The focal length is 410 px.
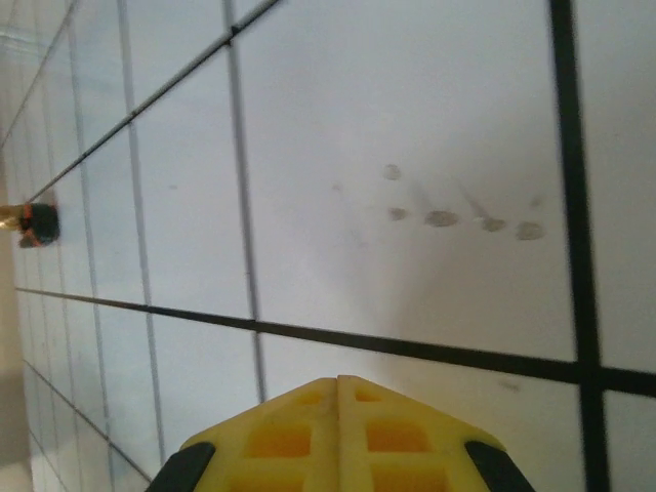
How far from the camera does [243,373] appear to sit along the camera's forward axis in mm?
148

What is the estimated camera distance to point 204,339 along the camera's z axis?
168 millimetres

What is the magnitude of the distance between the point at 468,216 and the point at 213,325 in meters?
0.115

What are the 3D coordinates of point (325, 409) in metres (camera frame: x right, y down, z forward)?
(0.000, 0.029, 0.074)

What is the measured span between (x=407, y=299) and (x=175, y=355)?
13.7cm

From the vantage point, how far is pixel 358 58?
99 mm

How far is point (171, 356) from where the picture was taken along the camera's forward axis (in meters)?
0.194

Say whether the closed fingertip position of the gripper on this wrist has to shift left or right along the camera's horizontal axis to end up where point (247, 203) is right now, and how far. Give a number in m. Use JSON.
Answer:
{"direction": "left", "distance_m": 0.029}

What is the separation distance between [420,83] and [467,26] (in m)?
0.014

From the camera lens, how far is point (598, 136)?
2.57 inches

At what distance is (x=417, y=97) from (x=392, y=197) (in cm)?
2.3

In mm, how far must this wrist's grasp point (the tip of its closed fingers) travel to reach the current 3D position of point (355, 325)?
21

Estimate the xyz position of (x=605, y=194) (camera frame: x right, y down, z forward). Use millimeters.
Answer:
(45, -9, 65)

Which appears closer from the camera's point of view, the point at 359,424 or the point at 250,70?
the point at 359,424

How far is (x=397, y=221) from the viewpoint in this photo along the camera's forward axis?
95 millimetres

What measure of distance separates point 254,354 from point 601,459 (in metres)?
0.103

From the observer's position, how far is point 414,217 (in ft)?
0.300

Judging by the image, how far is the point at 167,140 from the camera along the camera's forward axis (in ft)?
0.588

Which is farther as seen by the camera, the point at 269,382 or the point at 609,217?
the point at 269,382

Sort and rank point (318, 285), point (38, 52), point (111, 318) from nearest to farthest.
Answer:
point (318, 285)
point (111, 318)
point (38, 52)

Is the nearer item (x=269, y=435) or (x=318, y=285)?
(x=269, y=435)

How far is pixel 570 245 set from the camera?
0.069 meters

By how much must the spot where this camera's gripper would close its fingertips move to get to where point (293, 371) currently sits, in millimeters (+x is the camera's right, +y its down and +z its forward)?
(-13, 4, 34)

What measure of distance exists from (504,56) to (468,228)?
0.107 feet

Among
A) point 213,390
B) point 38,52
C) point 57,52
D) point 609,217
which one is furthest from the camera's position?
point 38,52

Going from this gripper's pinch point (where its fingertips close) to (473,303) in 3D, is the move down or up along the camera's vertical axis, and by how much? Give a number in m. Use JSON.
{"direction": "up", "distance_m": 0.023}

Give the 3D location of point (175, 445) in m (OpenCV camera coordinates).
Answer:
(-0.075, 0.096, 0.199)
